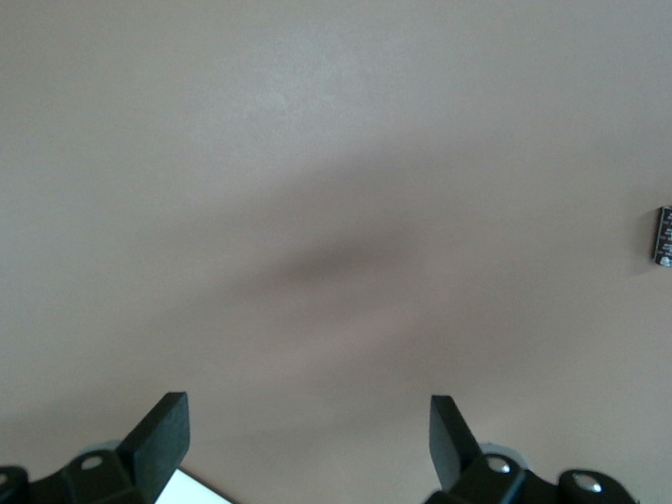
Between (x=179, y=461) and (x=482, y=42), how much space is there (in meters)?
0.407

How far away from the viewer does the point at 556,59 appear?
389 millimetres

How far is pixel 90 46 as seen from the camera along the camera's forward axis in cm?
37.2

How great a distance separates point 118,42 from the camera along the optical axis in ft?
1.218

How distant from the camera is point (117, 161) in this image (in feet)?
1.310

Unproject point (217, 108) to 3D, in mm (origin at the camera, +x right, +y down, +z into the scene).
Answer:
(-111, -135, 390)

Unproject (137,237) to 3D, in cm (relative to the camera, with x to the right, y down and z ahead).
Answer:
(-20.1, -1.5, 42.1)

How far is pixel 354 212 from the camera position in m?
0.422

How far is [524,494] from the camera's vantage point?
97mm

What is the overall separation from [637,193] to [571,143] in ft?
0.308

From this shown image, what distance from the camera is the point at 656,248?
43.9cm

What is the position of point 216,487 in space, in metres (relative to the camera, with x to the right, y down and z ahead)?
(-0.149, 0.294, 0.512)

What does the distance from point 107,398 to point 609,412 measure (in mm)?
602

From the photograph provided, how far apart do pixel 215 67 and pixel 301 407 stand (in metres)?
0.372

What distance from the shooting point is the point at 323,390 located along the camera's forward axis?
478 millimetres

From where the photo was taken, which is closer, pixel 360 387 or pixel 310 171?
pixel 310 171

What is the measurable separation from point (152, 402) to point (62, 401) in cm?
10.1

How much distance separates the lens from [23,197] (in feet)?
1.330

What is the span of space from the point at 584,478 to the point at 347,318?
0.362 metres

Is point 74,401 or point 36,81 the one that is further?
point 74,401

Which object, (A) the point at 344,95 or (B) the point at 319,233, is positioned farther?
(B) the point at 319,233
